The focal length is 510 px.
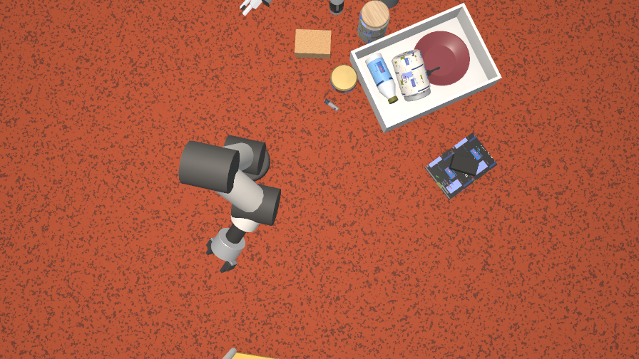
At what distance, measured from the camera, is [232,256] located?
53.06 inches

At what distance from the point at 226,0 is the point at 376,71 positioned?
1.782 ft

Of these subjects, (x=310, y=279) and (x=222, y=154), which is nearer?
(x=222, y=154)

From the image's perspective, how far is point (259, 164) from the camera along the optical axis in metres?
1.435

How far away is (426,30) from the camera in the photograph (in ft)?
5.328

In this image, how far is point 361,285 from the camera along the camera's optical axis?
5.012 ft

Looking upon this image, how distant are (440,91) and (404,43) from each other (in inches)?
7.51

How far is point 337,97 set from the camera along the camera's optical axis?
1.602 metres

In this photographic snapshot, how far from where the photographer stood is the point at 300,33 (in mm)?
1585

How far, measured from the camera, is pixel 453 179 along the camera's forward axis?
5.059ft

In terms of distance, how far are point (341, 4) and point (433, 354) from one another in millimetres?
1093

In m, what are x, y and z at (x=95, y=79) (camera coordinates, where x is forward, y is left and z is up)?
(1.616, 0.712, 0.318)

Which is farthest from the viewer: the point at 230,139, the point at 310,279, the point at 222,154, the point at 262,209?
the point at 310,279

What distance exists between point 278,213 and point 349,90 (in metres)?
0.440

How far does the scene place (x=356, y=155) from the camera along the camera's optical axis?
62.13 inches

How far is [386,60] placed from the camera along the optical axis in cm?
161.3

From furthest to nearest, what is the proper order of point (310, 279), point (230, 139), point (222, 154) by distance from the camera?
point (310, 279)
point (230, 139)
point (222, 154)

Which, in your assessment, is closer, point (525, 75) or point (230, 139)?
point (230, 139)

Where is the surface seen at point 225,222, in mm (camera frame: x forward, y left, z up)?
(1555, 289, -132)

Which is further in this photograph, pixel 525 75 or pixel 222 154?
pixel 525 75

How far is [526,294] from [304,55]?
3.255 ft

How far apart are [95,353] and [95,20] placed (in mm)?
1041

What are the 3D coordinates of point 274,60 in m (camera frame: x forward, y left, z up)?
(1.619, 0.142, 0.377)
